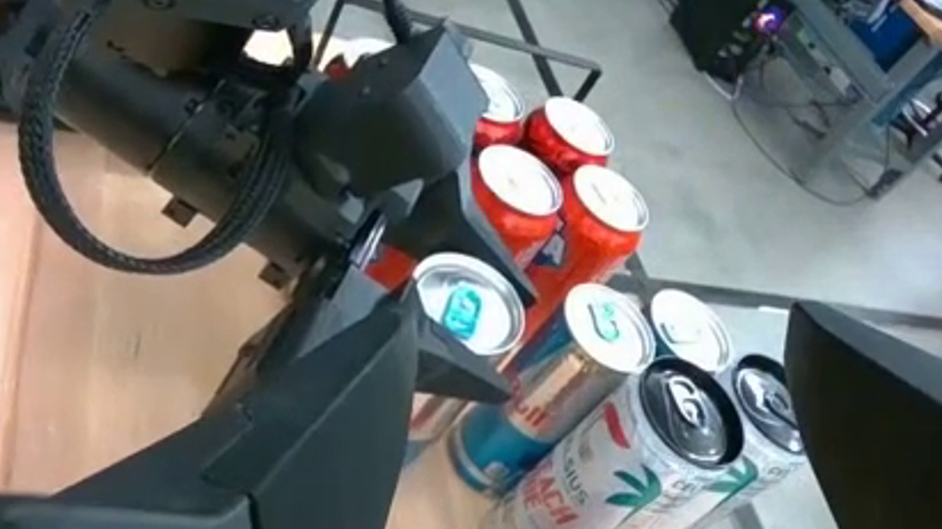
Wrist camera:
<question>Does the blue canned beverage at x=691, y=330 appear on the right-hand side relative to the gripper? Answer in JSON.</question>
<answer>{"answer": true}</answer>
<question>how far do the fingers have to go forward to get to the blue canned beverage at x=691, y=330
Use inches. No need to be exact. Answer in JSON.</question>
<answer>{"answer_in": 10}</answer>
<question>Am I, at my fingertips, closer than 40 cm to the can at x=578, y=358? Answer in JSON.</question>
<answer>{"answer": true}</answer>
